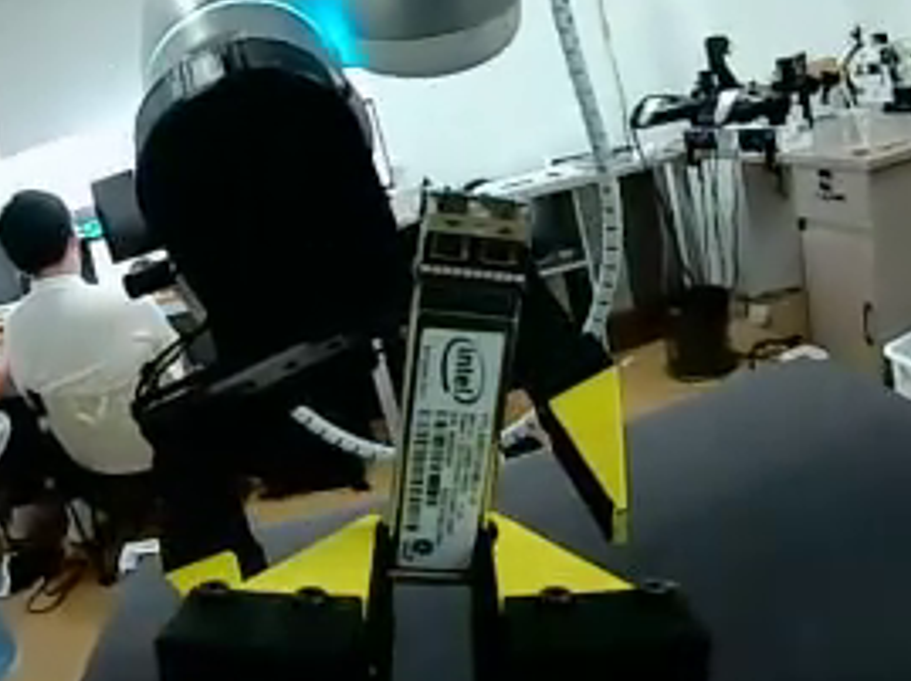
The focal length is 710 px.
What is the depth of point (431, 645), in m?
0.402
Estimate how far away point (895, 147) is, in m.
1.628
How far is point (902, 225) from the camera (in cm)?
162.7
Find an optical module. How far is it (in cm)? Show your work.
Pixel: (445, 394)
Opposite edges: (408, 383), (506, 394)
Size in the image = √((506 - 408)² + (394 - 383)²) = 99 px
Physical size ≈ 1.5 cm
Depth = focal length × physical size / size in the image = 710 × 1.5 / 99 = 10.8 cm
